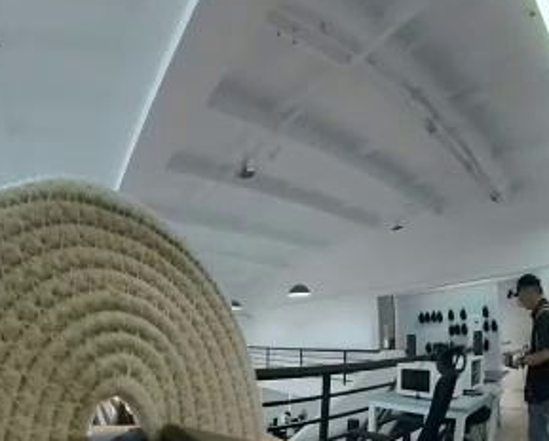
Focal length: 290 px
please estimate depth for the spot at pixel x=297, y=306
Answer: It's about 778.9 cm away.
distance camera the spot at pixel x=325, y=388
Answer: About 205.4 cm.
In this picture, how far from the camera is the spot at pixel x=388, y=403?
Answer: The camera is 201.8 cm from the spot at pixel x=388, y=403.
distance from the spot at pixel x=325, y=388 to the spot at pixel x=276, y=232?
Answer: Around 482.5 cm, point to point.
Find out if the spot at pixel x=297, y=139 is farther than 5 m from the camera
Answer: No.
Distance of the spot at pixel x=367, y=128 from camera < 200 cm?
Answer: No.
